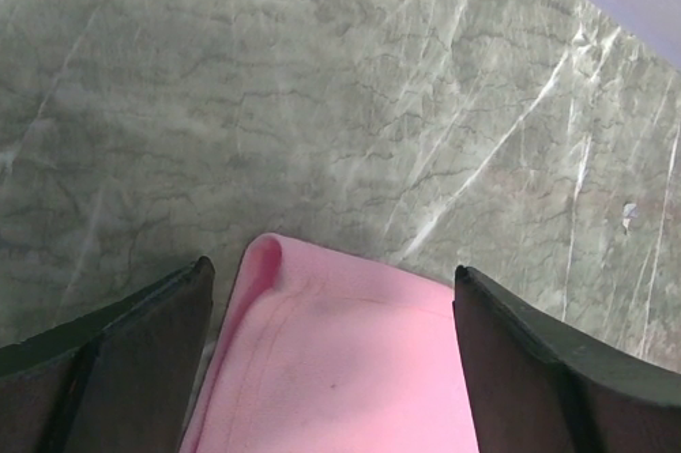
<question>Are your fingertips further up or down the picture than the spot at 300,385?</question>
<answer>up</answer>
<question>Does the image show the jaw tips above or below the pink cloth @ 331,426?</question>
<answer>above</answer>
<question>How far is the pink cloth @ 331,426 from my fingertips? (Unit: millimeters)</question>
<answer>73</answer>
